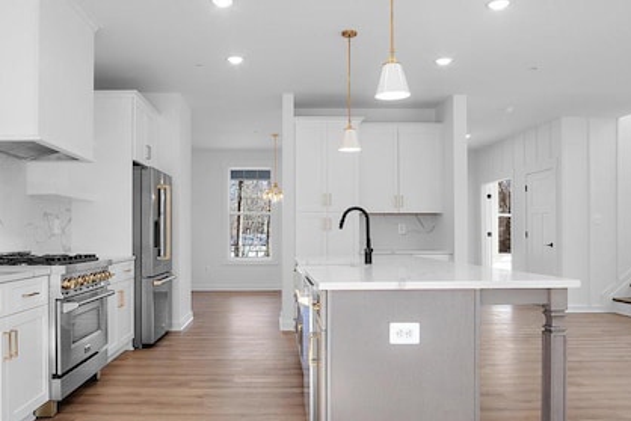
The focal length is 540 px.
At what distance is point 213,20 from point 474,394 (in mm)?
3140

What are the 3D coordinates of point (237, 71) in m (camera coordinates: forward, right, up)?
(5.31, -0.77, 1.37)

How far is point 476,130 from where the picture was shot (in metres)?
8.73

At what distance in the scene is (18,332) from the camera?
2727mm

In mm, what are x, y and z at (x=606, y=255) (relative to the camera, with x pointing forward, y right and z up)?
(7828, 4037, -640)

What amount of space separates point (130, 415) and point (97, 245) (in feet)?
7.04

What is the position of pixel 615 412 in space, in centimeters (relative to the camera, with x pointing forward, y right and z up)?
(337, 181, -123)

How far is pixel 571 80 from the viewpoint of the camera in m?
5.98

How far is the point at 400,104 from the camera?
22.6ft

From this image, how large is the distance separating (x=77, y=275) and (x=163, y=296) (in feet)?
6.84

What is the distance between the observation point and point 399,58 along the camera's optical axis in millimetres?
5018

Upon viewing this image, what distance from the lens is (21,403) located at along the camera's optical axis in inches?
108

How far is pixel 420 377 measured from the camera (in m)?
2.25

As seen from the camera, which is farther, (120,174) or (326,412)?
(120,174)

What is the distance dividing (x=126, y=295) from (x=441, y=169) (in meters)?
4.01

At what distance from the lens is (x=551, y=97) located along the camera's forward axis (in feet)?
22.0

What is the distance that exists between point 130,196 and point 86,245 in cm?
61

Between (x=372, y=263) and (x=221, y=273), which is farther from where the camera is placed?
(x=221, y=273)

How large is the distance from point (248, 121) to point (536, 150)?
4425 millimetres

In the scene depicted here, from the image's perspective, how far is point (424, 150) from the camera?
22.0 feet

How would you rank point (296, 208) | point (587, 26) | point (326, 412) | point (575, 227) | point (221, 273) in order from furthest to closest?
point (221, 273)
point (575, 227)
point (296, 208)
point (587, 26)
point (326, 412)

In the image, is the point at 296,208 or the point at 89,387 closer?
the point at 89,387

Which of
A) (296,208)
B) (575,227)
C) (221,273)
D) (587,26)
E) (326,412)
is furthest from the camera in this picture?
(221,273)
